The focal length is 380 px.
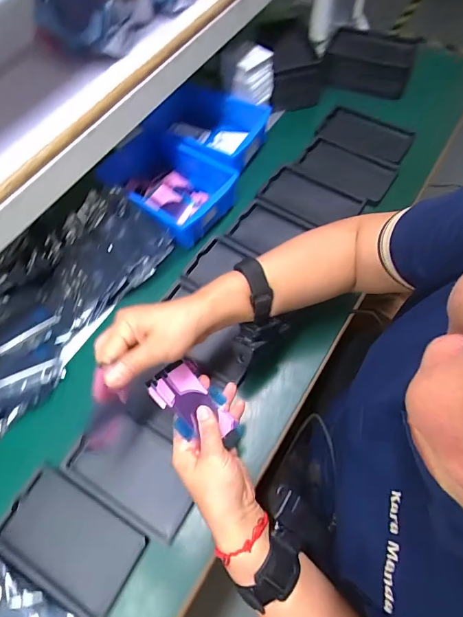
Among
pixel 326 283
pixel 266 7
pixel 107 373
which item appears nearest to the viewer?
pixel 107 373

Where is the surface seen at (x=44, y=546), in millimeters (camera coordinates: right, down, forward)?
(-208, 264, 425)

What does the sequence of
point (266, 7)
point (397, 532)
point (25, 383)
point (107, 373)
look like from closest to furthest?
point (397, 532) → point (107, 373) → point (25, 383) → point (266, 7)

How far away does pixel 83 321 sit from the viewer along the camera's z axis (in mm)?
545

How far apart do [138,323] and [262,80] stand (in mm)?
525

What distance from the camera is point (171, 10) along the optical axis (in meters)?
0.48

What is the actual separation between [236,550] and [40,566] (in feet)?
0.77

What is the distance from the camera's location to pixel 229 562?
1.110 ft

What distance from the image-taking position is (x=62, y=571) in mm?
416

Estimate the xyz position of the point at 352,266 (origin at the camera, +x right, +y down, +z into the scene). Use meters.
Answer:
(0.137, -0.047, 0.431)

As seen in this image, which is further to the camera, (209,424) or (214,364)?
(214,364)

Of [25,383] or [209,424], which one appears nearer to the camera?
[209,424]

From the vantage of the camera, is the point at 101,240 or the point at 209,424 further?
the point at 101,240

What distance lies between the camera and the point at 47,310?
540mm

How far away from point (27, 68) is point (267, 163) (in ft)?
1.69

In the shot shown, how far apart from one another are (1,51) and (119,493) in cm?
61.1

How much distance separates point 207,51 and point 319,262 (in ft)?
1.78

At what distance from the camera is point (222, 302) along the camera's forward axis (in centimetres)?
38.0

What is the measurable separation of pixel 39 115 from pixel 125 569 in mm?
592

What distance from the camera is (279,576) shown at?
33.5 centimetres

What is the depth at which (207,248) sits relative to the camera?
0.60 meters

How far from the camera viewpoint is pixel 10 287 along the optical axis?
55.6 centimetres

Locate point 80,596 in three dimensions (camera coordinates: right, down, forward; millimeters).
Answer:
(-159, 303, 404)
